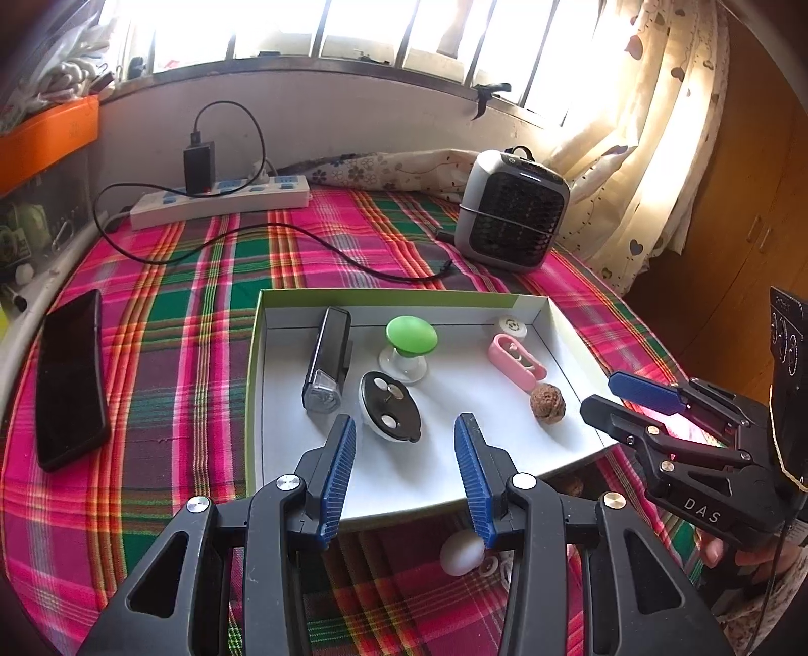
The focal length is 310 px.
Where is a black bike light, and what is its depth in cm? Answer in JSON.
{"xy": [327, 361], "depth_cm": 16.8}
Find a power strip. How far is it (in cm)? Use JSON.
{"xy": [222, 200], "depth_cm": 31.2}
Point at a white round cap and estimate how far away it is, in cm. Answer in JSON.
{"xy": [511, 327], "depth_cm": 24.2}
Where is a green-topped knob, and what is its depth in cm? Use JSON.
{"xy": [410, 336], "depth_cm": 19.2}
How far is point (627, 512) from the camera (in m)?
0.056
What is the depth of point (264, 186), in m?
0.343
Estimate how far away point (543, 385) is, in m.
0.201
